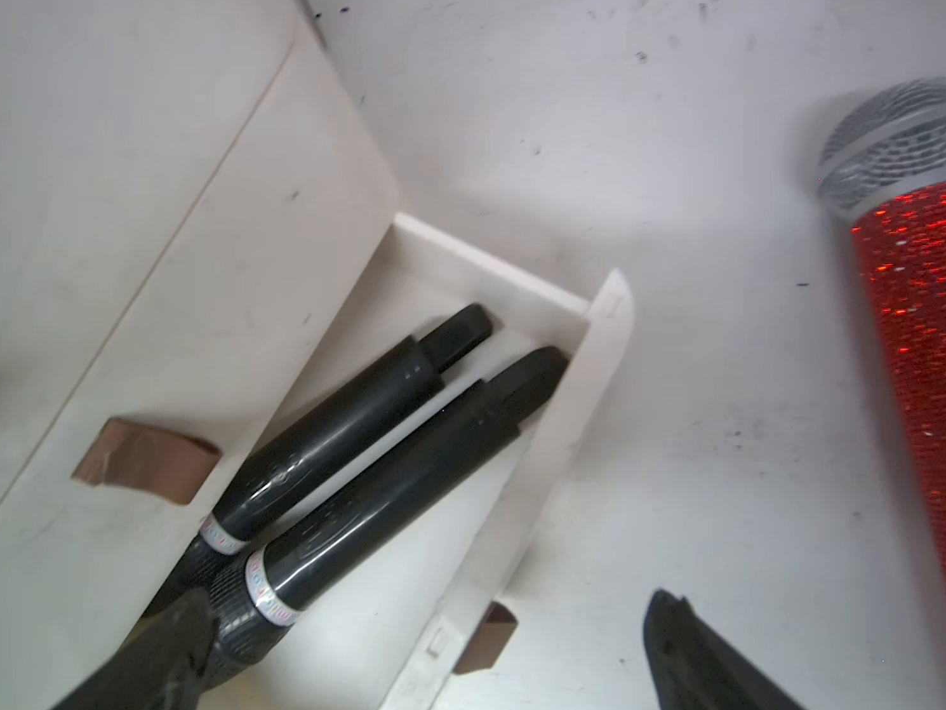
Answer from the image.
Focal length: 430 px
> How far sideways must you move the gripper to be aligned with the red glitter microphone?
right by 18.2 cm
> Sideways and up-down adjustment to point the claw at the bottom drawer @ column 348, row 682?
left by 3.9 cm, then down by 14.5 cm
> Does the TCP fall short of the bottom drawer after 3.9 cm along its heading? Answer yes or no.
yes
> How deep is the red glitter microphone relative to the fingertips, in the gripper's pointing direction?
about 11.7 cm
